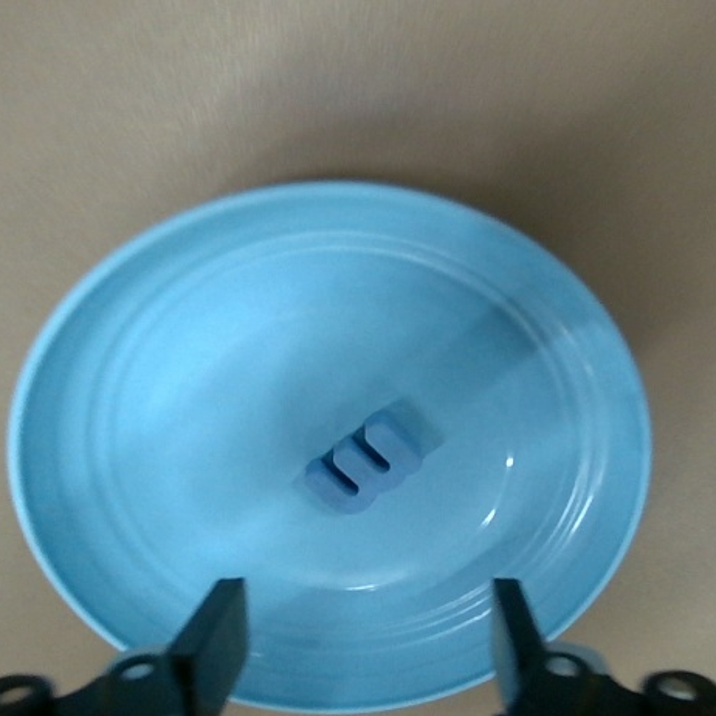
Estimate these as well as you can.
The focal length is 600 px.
the blue plate, width
[1] 16.3 inches
[2] 7.4 inches
[3] 35.6 inches
2
Find the depth of the blue plate.
[1] 7.3 inches
[2] 3.8 inches
[3] 2.0 inches
1
